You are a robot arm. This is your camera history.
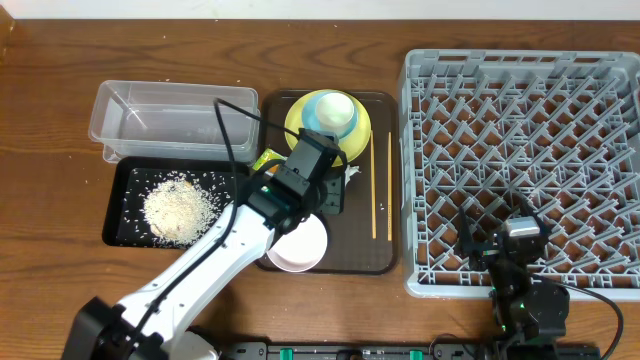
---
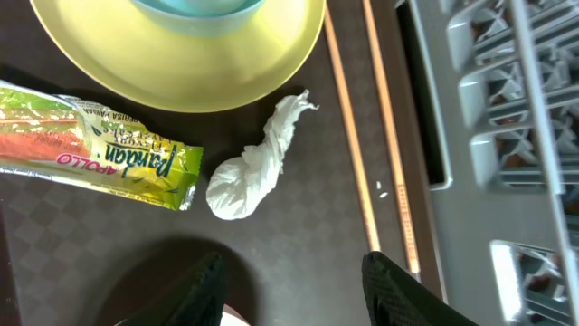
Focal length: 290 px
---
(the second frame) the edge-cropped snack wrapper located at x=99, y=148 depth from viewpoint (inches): 7.2
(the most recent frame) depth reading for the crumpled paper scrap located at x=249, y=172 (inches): 7.5
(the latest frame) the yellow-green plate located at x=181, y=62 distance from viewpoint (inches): 7.9
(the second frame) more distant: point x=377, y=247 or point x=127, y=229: point x=377, y=247
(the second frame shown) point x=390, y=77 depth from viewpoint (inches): 9.4
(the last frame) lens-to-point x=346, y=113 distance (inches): 9.1
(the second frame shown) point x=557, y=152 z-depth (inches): 10.5
